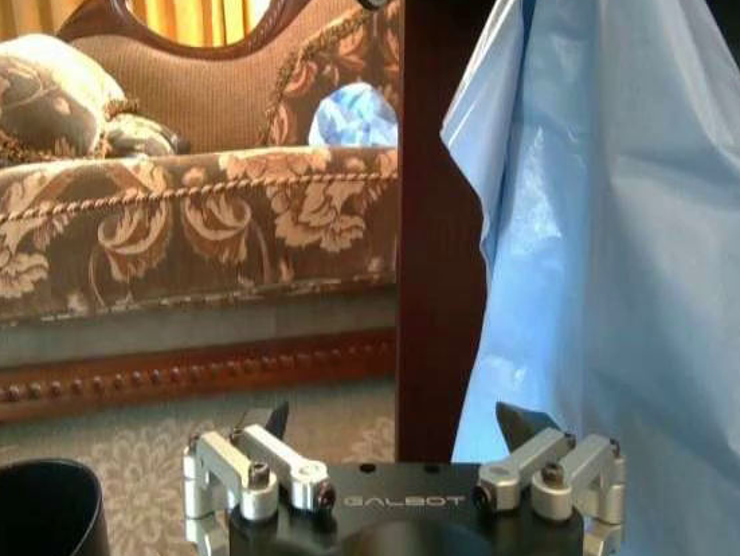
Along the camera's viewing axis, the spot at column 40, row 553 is 53.1 cm out.
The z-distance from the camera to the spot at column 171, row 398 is 97.0 cm.
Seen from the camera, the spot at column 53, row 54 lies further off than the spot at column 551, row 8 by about 92.6 cm.
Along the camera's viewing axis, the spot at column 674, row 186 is 16.1 cm out.
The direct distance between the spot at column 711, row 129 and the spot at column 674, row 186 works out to 1.7 cm.
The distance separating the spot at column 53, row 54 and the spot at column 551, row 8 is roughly 137.5 cm.
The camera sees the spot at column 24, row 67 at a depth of 95.8 cm.
